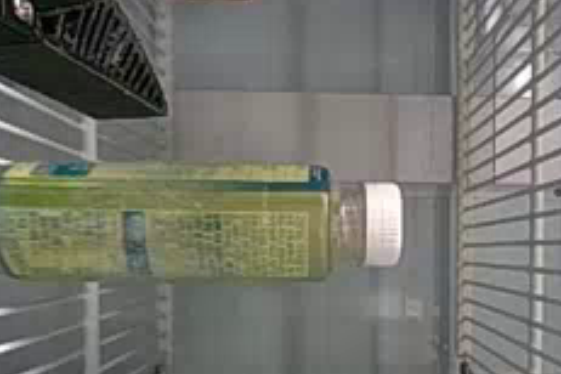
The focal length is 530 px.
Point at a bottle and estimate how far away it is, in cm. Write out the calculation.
Location: (161, 222)
Edge pixels: (195, 166), (195, 278)
Span in pixels = 278 - 166 = 112 px
Physical span ≈ 5.0 cm
Depth = focal length * physical span / span in pixels = 530 * 5.0 / 112 = 23.7 cm
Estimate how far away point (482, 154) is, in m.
0.486
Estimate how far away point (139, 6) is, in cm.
46.0
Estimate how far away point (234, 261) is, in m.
0.233
